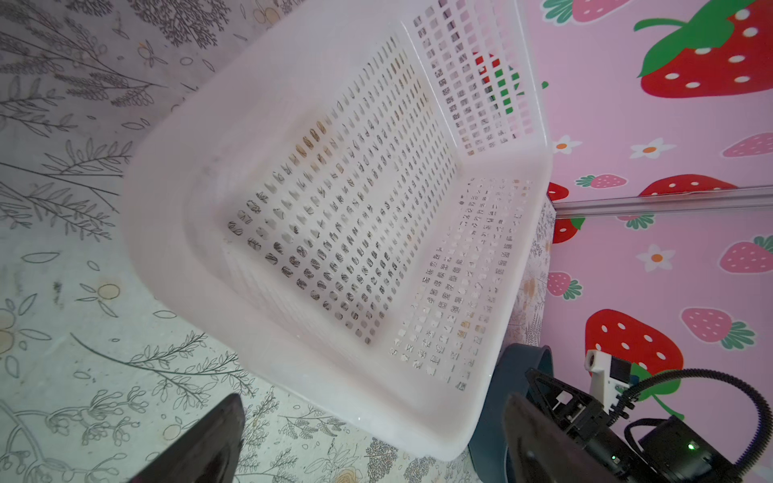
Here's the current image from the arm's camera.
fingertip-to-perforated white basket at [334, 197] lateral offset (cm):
3 to the left
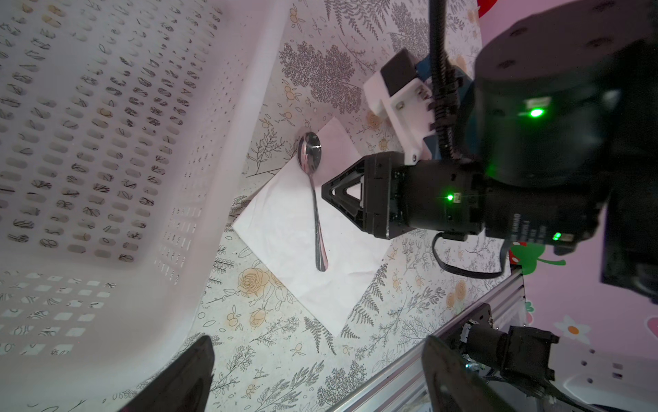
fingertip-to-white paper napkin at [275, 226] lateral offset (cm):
5 to the left
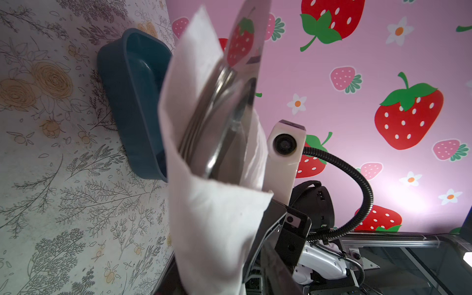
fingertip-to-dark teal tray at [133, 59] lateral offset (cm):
18 to the left
